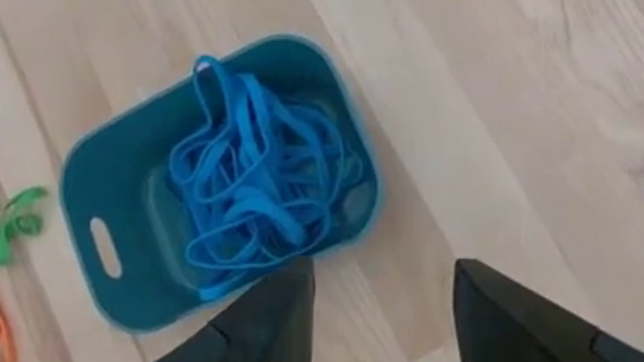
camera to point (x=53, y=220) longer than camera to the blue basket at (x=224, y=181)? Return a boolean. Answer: True
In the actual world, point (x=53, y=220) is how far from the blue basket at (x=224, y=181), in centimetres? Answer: Roughly 13.5 centimeters.
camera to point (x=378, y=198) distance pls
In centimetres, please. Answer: Roughly 23.6 centimeters.
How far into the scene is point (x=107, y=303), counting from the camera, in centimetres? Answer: Roughly 27.1 centimeters.
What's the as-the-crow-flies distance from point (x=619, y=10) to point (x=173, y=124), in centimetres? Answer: Roughly 23.5 centimeters.
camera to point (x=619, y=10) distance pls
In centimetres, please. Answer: Roughly 27.2 centimeters.
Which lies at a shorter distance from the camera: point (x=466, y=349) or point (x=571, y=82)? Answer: Point (x=466, y=349).
